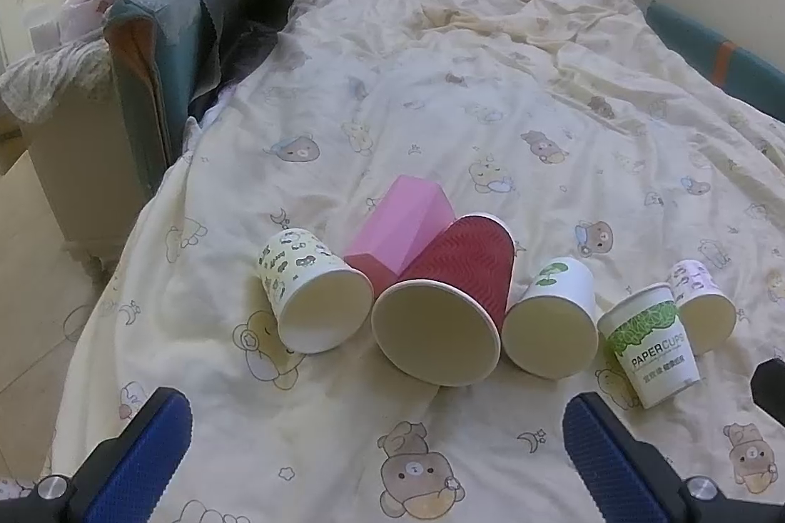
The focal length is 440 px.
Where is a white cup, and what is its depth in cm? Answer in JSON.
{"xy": [320, 301], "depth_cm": 28.5}
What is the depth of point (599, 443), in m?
0.088
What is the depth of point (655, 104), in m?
0.711
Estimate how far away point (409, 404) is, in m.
0.287
